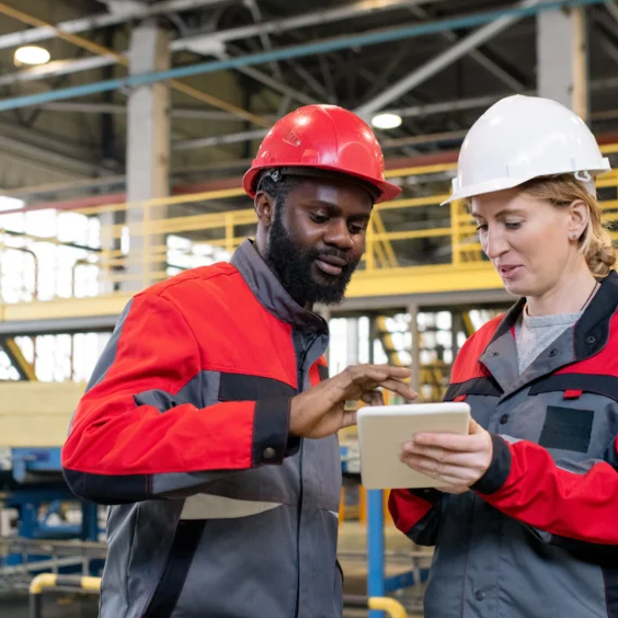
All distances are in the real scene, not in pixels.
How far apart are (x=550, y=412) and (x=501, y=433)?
0.13 m

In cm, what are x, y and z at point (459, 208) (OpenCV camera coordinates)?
(179, -119, 1180)

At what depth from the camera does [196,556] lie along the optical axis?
2.12 metres

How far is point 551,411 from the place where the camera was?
2.17 metres

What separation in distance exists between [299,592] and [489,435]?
598 millimetres

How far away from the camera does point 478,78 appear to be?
75.2 ft

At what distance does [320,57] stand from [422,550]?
46.2 ft

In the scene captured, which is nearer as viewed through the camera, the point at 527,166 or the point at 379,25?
the point at 527,166

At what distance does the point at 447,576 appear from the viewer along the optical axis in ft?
7.38

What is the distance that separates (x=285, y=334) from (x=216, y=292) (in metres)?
0.22

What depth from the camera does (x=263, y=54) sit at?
15.0 metres

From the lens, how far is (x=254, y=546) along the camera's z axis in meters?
2.16

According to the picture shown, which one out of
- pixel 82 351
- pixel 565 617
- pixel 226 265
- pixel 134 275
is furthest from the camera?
pixel 82 351

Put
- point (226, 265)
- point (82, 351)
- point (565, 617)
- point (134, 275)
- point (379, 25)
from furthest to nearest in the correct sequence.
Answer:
point (82, 351), point (379, 25), point (134, 275), point (226, 265), point (565, 617)

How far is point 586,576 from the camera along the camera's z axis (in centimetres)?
207

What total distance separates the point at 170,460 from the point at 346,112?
3.54ft

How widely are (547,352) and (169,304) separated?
85cm

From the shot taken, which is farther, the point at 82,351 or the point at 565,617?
the point at 82,351

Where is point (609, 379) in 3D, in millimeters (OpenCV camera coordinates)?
(642, 151, 2126)

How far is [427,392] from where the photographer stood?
15471 millimetres

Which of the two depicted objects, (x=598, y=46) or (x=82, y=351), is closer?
(x=598, y=46)

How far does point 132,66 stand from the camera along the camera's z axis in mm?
16483

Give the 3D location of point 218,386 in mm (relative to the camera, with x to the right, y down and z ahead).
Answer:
(-199, 170, 2155)
